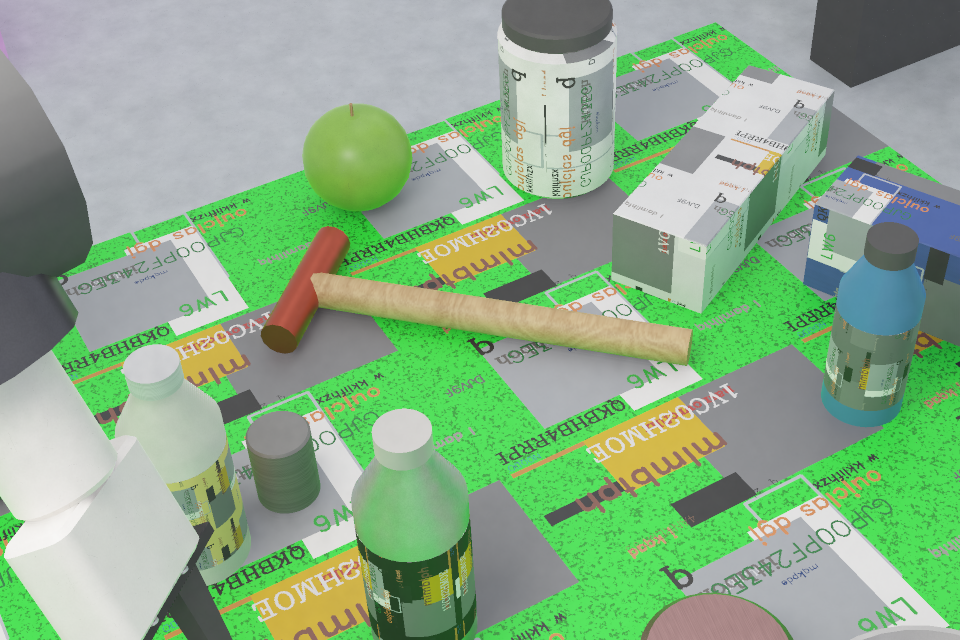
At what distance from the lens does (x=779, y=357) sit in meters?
0.961

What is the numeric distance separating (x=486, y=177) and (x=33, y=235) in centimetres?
64.1

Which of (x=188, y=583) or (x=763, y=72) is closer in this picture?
(x=188, y=583)

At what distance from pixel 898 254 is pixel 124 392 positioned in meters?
0.512

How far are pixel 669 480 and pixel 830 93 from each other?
1.207 ft

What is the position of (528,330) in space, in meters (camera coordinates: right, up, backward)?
(0.033, -0.007, -0.967)

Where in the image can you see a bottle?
(875, 329)

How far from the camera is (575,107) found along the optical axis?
1.038 m

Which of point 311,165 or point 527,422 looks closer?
point 527,422

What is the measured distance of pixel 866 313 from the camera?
85.1 centimetres

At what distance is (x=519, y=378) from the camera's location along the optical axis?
957 millimetres

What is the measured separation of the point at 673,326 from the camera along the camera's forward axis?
0.955m

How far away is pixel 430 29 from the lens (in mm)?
2799

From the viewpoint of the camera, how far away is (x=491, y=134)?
1.169 metres

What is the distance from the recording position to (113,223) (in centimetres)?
238.2

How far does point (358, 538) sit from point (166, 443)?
118 mm

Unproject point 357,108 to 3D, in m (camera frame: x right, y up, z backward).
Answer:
(-0.092, 0.160, -1.069)

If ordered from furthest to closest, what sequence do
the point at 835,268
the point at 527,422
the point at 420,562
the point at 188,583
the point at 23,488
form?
1. the point at 835,268
2. the point at 527,422
3. the point at 420,562
4. the point at 188,583
5. the point at 23,488
